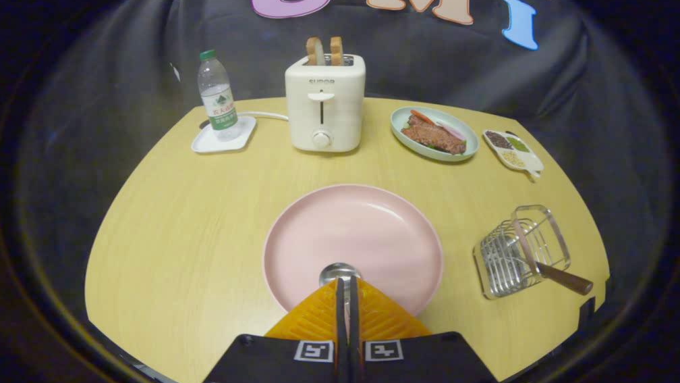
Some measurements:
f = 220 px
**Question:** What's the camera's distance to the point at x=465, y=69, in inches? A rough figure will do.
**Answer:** 21

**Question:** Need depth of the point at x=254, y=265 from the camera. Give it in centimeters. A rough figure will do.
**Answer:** 24

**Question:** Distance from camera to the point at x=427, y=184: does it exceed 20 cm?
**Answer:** Yep.

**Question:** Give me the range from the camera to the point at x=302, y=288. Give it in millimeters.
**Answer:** 220

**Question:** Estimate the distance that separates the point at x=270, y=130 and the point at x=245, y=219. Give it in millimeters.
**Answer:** 262

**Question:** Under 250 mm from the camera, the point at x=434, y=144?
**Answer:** Nope.

